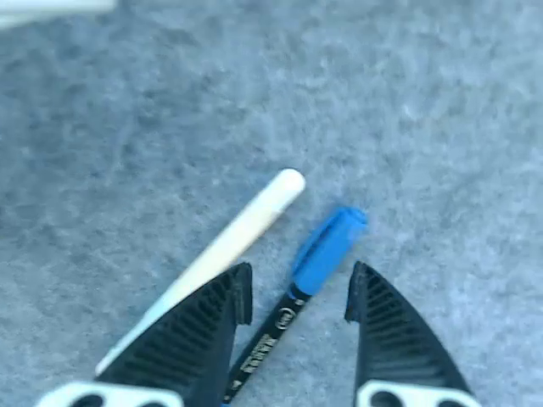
Question: Not the pixel distance, the real one: how far is pixel (119, 297) from pixel (504, 352) in mm? Return JSON.
Answer: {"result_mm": 182}

Question: how far away is pixel (137, 252) from the camera in this shot
I need it in mm. Return JSON.
Answer: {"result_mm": 176}

Question: Say which is more distant from the camera: pixel (67, 23) or pixel (504, 352). Return JSON.
Answer: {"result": "pixel (504, 352)"}

Question: farther from camera: pixel (402, 69) or pixel (119, 297)? Return JSON.
Answer: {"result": "pixel (119, 297)"}

Question: How far into the scene is pixel (89, 150), counting from the camera in mm? Return JSON.
Answer: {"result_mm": 162}

Question: Please tell me the depth of pixel (4, 309) as seen from the camera. I need it in mm. Return JSON.
Answer: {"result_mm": 194}

Question: Could you work out the distance between pixel (89, 150) and pixel (4, 309) in mm? Return JSON.
Answer: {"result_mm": 102}

Question: Estimate the true distance between pixel (137, 252) and pixel (402, 69). I need it in mm. Return JSON.
Answer: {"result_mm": 136}

